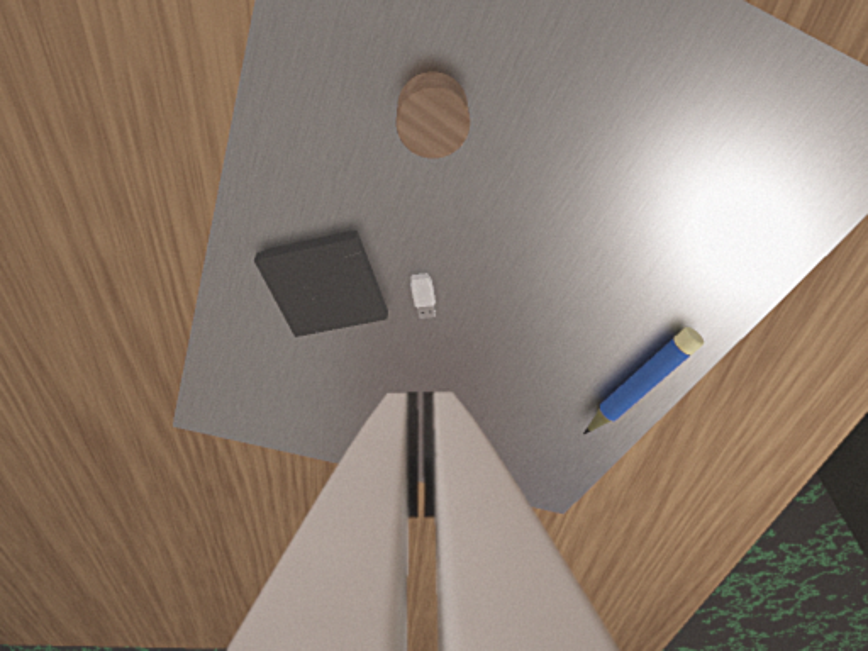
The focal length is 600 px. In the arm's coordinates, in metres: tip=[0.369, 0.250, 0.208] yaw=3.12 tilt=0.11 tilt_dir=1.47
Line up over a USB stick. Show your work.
USB stick: pixel (422, 295)
Where the gripper would land: (421, 36)
Offset right in the picture ≈ 0.000 m
Offset up in the picture ≈ -0.168 m
Picture right, in the arm's axes = (cos(yaw), sin(yaw)) = (cos(3.12), sin(3.12)) = (-1.000, 0.022)
Picture up, in the arm's axes = (-sin(yaw), cos(yaw)) = (-0.022, -1.000)
Move = offset right × picture right + offset up × picture up = 0.000 × (-1.000, 0.022) + (-0.168) × (-0.022, -1.000) = (0.004, 0.168) m
New position = tip + move = (0.369, 0.250) + (0.004, 0.168) = (0.373, 0.418) m
Length of the move = √(0.004² + 0.168²) = 0.168 m
Lined up before the move (within 0.02 m)? 0.168 ≥ 0.02, so no
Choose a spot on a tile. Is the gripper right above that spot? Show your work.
Tile: pixel (322, 283)
Where the gripper would land: (421, 36)
Offset right in the picture ≈ -0.068 m
Offset up in the picture ≈ -0.155 m
Picture right, in the arm's axes = (cos(yaw), sin(yaw)) = (cos(3.12), sin(3.12)) = (-1.000, 0.022)
Picture up, in the arm's axes = (-sin(yaw), cos(yaw)) = (-0.022, -1.000)
Move = offset right × picture right + offset up × picture up = -0.068 × (-1.000, 0.022) + (-0.155) × (-0.022, -1.000) = (0.071, 0.154) m
New position = tip + move = (0.369, 0.250) + (0.071, 0.154) = (0.440, 0.404) m
Length of the move = √(0.071² + 0.154²) = 0.170 m
Lined up (within 0.02 m)? 0.170 ≥ 0.02, so no
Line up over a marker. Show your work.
Marker: pixel (648, 377)
Where the gripper would land: (421, 36)
Offset right in the picture ≈ 0.174 m
Offset up in the picture ≈ -0.241 m
Picture right, in the arm's axes = (cos(yaw), sin(yaw)) = (cos(3.12), sin(3.12)) = (-1.000, 0.022)
Picture up, in the arm's axes = (-sin(yaw), cos(yaw)) = (-0.022, -1.000)
Move = offset right × picture right + offset up × picture up = 0.174 × (-1.000, 0.022) + (-0.241) × (-0.022, -1.000) = (-0.169, 0.245) m
New position = tip + move = (0.369, 0.250) + (-0.169, 0.245) = (0.200, 0.495) m
Length of the move = √((-0.169)² + 0.245²) = 0.298 m
Lined up before the move (within 0.02 m)? 0.298 ≥ 0.02, so no
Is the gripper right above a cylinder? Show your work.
Cylinder: pixel (433, 116)
Where the gripper would land: (421, 36)
Offset right in the picture ≈ 0.006 m
Offset up in the picture ≈ -0.034 m
Picture right, in the arm's axes = (cos(yaw), sin(yaw)) = (cos(3.12), sin(3.12)) = (-1.000, 0.022)
Picture up, in the arm's axes = (-sin(yaw), cos(yaw)) = (-0.022, -1.000)
Move = offset right × picture right + offset up × picture up = 0.006 × (-1.000, 0.022) + (-0.034) × (-0.022, -1.000) = (-0.005, 0.034) m
New position = tip + move = (0.369, 0.250) + (-0.005, 0.034) = (0.364, 0.284) m
Length of the move = √((-0.005)² + 0.034²) = 0.034 m
Lined up (within 0.02 m)? 0.034 ≥ 0.02, so no
